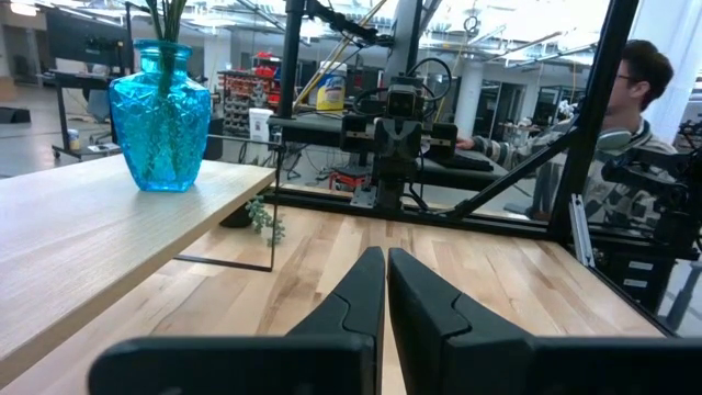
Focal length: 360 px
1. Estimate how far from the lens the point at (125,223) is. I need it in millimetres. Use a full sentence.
The z-distance from the camera to the point at (125,223) is 247 mm.
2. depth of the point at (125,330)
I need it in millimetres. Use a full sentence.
From the lens, the point at (125,330) is about 348 mm away.
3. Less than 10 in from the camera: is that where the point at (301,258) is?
Nope.
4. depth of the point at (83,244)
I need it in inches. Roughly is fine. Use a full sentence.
The point at (83,244) appears at a camera distance of 8 in.
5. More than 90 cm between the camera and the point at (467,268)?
Nope.
